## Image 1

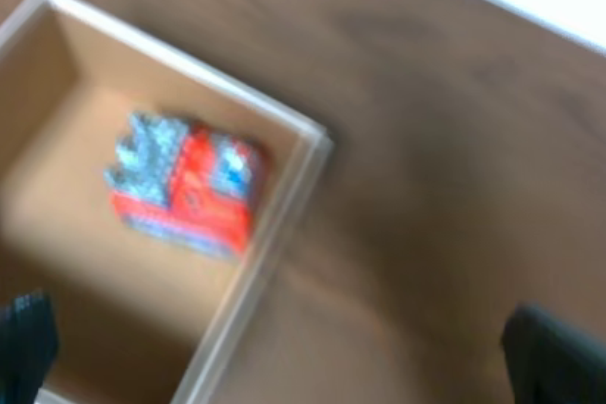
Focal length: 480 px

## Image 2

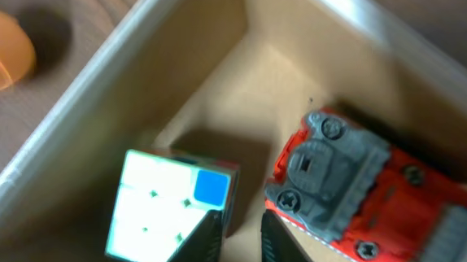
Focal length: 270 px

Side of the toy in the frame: right.
